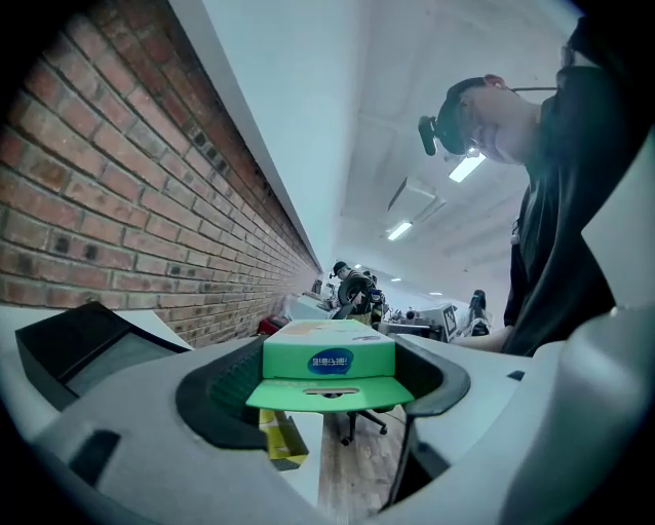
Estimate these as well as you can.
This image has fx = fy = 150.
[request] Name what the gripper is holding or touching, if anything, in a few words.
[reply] A green and white box
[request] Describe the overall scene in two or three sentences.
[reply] A wrist or gripper camera looks out over its jaws, with a green and white box between them, in an indoor workspace. A person in dark clothing and a cap with a head-mounted device leans in on the right, and a brick wall runs along the left. Other equipment and bright ceiling lights are visible in the background.
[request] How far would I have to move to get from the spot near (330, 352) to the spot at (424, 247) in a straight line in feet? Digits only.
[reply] 17.9
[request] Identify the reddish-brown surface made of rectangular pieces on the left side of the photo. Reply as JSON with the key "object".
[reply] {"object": "brick wall"}
